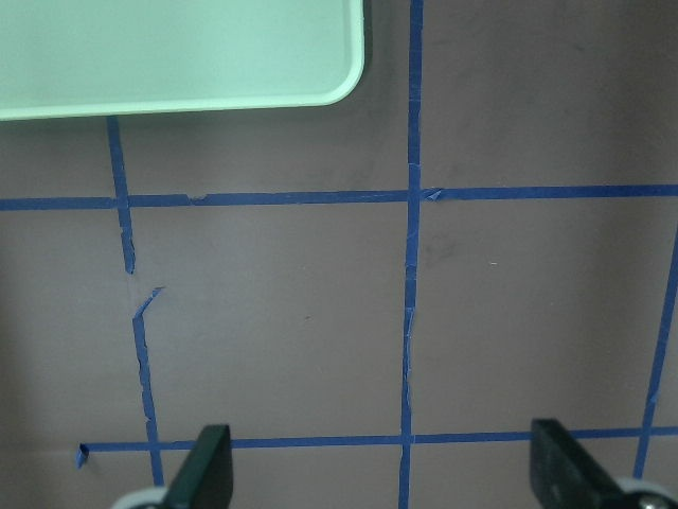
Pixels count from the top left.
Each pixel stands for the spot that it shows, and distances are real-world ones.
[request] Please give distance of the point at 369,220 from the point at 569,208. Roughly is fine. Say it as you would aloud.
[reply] seventeen centimetres
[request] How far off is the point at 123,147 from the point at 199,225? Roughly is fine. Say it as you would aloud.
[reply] eight centimetres
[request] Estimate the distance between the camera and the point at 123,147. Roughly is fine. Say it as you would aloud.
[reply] thirty-nine centimetres
